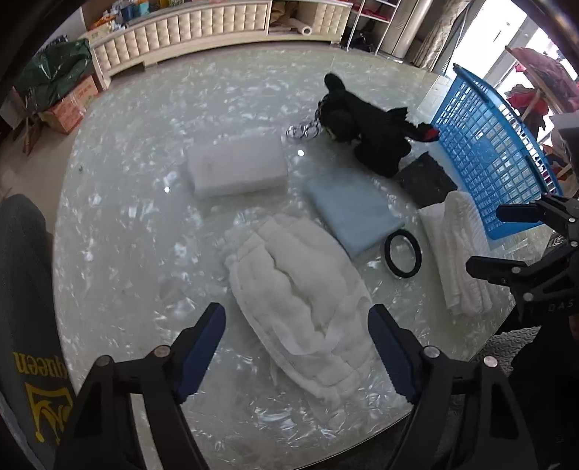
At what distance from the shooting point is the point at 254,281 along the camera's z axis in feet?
0.52

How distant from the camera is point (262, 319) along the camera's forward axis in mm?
146

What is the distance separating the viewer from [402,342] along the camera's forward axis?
0.234 ft

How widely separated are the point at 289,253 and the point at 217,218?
7.4cm

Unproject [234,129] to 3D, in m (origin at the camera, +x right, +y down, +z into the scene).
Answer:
(-0.062, -0.120, 0.232)

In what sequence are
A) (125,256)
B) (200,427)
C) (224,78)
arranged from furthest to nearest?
1. (224,78)
2. (125,256)
3. (200,427)

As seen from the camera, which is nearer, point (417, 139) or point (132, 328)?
point (132, 328)

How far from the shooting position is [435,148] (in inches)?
10.79

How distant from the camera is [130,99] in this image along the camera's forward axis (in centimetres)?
23.9

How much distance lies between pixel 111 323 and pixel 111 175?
6.32 inches

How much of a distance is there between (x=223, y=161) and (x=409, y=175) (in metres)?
0.20

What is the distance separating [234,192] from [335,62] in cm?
35.0

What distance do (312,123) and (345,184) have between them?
0.10 meters

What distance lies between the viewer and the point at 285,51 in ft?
1.07

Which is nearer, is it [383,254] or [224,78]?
[383,254]

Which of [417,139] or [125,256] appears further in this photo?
[417,139]

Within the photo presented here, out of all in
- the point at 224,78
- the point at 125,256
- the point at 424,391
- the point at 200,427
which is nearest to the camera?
the point at 424,391

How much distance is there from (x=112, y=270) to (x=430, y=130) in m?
0.37

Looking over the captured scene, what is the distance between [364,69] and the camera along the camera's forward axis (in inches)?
13.34

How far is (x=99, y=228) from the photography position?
16.9 cm

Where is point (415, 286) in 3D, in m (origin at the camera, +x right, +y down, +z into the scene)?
(0.123, 0.049, 0.192)

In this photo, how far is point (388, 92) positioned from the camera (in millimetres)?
317

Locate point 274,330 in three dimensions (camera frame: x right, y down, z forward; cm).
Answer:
(-1.0, 6.4, 14.1)
